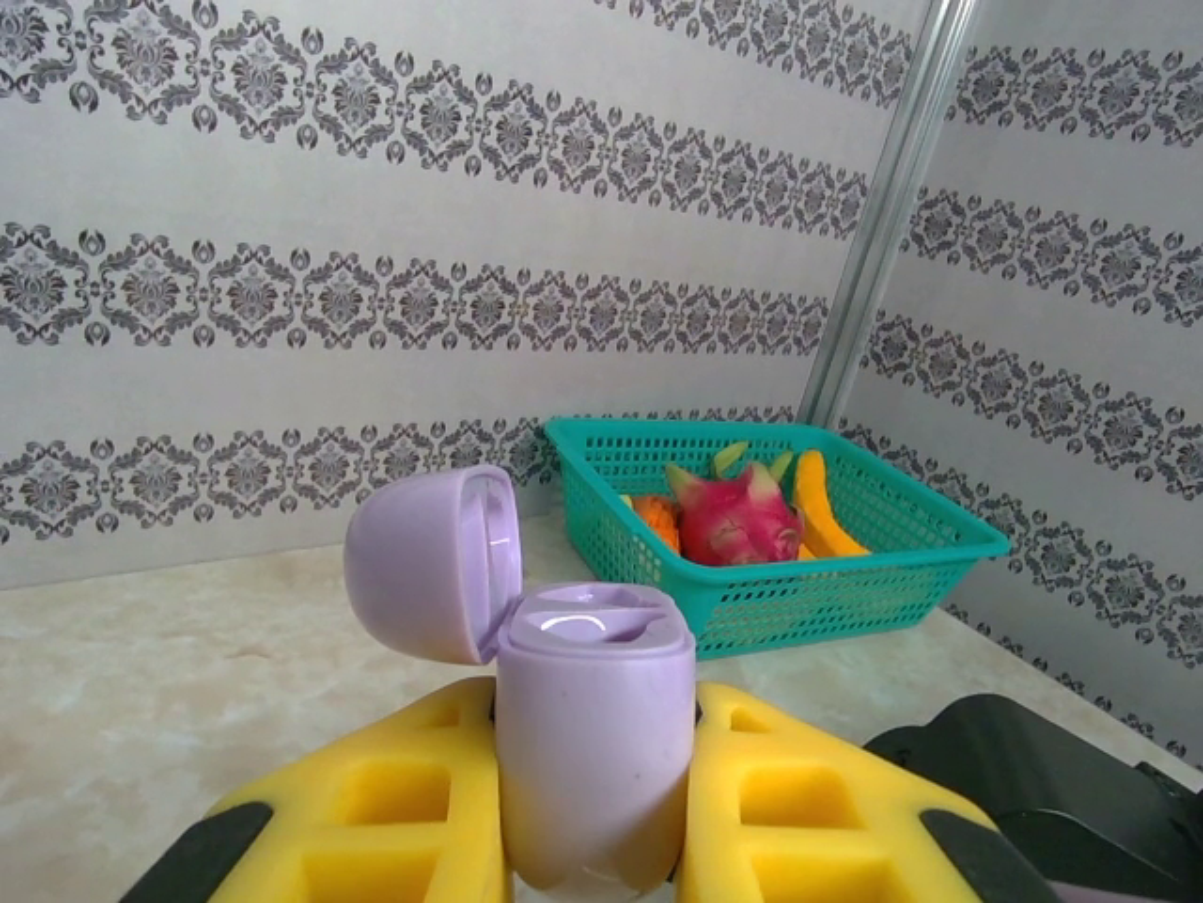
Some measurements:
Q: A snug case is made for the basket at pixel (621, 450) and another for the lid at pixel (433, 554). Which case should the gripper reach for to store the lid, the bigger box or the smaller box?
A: the smaller box
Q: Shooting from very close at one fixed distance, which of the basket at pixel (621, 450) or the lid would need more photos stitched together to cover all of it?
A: the basket
